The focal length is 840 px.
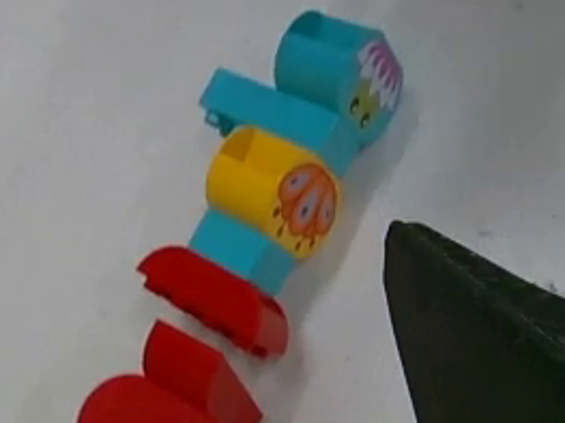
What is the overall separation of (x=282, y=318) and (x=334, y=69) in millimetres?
102

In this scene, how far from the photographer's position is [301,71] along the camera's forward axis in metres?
0.341

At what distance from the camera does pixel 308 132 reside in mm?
342

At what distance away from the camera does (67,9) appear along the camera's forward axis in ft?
1.572

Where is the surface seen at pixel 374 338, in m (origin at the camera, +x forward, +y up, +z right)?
(0.356, -0.051, 0.036)

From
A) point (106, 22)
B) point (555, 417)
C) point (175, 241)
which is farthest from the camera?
point (106, 22)

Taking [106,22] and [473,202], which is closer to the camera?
[473,202]

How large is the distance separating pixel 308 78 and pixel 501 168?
3.48 inches

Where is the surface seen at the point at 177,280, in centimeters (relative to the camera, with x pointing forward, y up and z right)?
(34.1, -2.8, -4.3)

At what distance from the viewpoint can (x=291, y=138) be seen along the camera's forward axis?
344 mm

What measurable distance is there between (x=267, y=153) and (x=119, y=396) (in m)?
0.111

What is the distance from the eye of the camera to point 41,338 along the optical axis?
0.412 m

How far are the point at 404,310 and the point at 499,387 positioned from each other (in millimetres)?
39

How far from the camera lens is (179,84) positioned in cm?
43.2

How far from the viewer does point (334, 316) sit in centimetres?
36.4

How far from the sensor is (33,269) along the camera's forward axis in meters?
0.427

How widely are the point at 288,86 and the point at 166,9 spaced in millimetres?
136

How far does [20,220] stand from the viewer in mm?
441

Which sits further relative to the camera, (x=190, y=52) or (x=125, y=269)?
(x=190, y=52)

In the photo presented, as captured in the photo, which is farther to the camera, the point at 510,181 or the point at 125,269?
the point at 125,269

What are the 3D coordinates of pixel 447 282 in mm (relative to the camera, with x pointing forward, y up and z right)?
(124, -10, 23)

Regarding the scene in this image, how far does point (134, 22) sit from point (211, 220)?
16.5 centimetres

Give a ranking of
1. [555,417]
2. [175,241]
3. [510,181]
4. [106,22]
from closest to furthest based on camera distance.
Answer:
[555,417] → [510,181] → [175,241] → [106,22]
